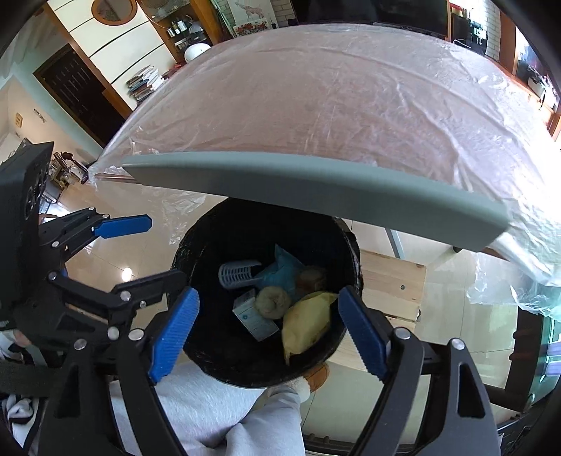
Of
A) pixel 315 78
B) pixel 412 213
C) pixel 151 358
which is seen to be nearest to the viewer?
pixel 151 358

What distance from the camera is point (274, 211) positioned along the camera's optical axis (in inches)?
11.77

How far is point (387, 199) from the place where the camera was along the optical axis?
89 mm

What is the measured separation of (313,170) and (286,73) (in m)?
0.167

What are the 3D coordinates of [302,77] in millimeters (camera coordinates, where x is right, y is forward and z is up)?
(32, 172, 160)

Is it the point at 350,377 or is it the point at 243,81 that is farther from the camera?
the point at 350,377

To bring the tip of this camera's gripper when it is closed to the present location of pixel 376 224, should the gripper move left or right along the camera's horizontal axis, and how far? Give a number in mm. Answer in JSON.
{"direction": "right", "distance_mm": 59}

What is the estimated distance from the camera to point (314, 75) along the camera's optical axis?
0.551 ft

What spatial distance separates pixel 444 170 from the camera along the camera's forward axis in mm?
93

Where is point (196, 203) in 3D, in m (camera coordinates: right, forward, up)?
(-0.196, 0.548, 0.088)

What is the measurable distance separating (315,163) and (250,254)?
0.286 metres

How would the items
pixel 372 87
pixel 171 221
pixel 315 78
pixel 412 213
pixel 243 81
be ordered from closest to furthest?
pixel 412 213 < pixel 372 87 < pixel 315 78 < pixel 243 81 < pixel 171 221

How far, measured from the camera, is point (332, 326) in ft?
0.700

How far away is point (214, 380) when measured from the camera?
27.4cm

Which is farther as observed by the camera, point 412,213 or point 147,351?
point 412,213

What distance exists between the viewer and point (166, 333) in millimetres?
74

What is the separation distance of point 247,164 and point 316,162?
3.8 cm

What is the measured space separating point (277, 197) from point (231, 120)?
0.306 feet

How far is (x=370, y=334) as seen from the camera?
0.075 m

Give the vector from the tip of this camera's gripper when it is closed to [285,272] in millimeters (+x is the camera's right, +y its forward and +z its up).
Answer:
(25, 226, -23)

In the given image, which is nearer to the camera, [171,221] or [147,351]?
[147,351]

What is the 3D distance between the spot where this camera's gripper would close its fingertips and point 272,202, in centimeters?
5.9

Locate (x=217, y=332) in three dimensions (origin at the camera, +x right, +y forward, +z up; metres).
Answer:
(-0.079, 0.291, -0.141)

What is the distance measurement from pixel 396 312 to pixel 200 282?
382 mm

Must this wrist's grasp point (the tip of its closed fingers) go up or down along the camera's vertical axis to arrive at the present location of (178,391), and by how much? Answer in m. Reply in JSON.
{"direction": "down", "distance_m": 0.173}

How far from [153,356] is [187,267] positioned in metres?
0.241

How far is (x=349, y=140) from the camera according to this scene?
121mm
